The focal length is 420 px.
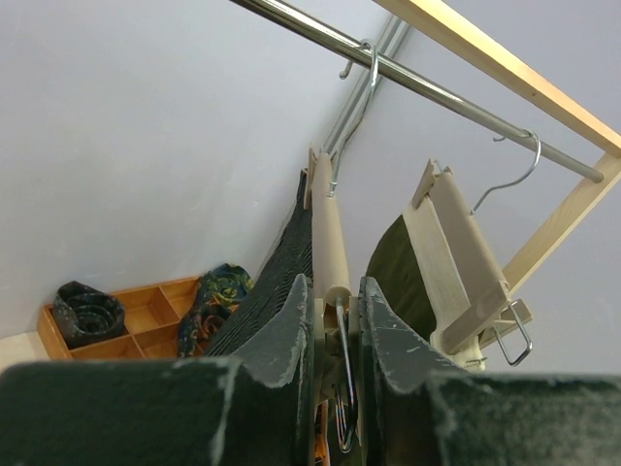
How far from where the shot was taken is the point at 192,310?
0.713 meters

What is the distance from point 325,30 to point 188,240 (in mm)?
589

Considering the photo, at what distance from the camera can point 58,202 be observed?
21.20 inches

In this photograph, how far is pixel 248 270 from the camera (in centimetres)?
91.4

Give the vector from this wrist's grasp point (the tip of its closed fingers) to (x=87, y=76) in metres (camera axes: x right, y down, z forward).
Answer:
(-0.251, -0.189, 0.318)

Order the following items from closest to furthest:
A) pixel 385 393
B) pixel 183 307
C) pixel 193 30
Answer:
pixel 385 393, pixel 193 30, pixel 183 307

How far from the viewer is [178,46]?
51.0 centimetres

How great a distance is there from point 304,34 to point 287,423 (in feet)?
0.604

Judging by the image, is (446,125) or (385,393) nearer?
(385,393)

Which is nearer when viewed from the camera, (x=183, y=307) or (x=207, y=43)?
(x=207, y=43)

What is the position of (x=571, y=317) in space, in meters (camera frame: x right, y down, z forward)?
(0.366, 0.119, 0.558)

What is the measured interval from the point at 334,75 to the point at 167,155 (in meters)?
0.308

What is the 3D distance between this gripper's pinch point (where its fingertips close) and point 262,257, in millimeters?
779

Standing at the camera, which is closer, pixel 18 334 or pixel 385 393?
pixel 385 393

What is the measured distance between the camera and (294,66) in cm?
64.2

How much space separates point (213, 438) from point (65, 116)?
1.768 ft

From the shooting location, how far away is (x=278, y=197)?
82.4 cm

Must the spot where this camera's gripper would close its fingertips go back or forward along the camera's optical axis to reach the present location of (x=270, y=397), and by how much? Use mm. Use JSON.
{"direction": "back", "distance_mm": 104}

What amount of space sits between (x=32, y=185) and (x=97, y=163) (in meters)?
0.073

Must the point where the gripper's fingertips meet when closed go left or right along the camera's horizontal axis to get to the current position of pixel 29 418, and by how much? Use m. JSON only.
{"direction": "left", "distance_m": 0.032}

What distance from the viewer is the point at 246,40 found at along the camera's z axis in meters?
0.562

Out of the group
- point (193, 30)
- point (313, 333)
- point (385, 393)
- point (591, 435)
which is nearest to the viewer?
point (591, 435)

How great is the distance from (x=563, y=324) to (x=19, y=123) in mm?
712

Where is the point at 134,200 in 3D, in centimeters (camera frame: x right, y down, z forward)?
(-24.8, -4.6, 61.0)

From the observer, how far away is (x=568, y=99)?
0.978 ft

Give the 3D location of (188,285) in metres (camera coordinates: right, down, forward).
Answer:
(-0.222, 0.097, 0.786)

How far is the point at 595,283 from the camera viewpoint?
53.7 cm
